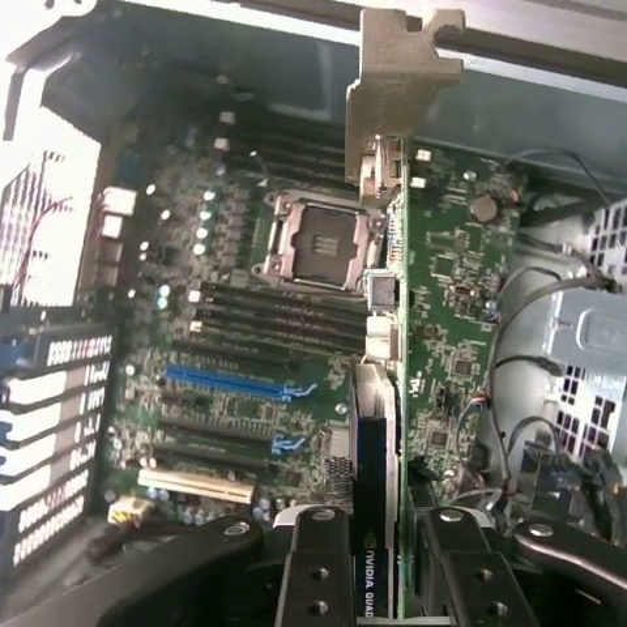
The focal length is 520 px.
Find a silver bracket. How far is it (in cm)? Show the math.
Location: (600, 332)
Edges: (611, 372), (625, 295)
Span in the image = sqrt((625 - 611)^2 + (372 - 295)^2) = 78 px
Real span ≈ 4.9 cm
Distance from the camera = focal length * real span / span in the image = 520 * 4.9 / 78 = 32.7 cm
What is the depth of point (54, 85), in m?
0.268
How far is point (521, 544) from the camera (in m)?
0.096
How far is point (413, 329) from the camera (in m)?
0.398
